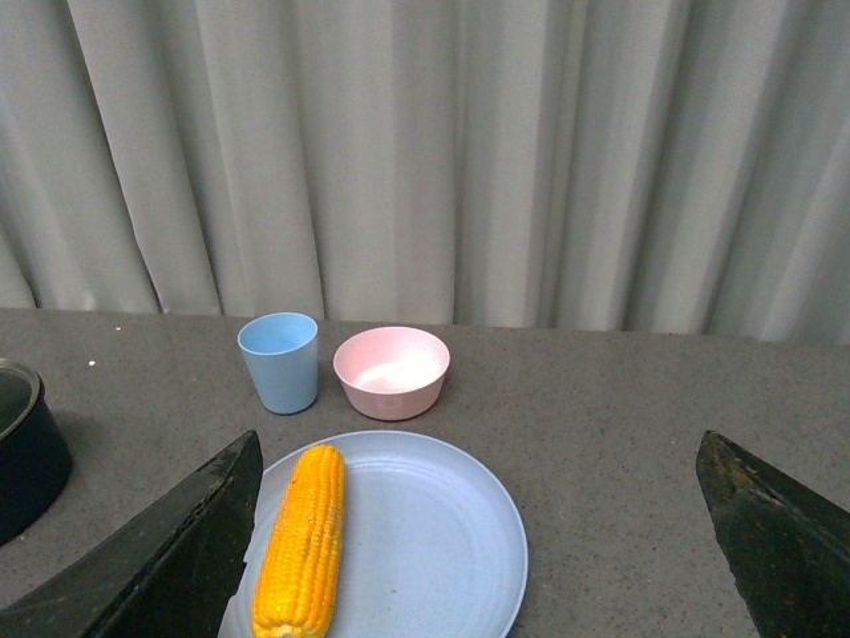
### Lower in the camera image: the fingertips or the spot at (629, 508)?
the spot at (629, 508)

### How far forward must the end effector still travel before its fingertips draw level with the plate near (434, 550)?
approx. 0.180 m

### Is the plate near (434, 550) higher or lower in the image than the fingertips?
lower

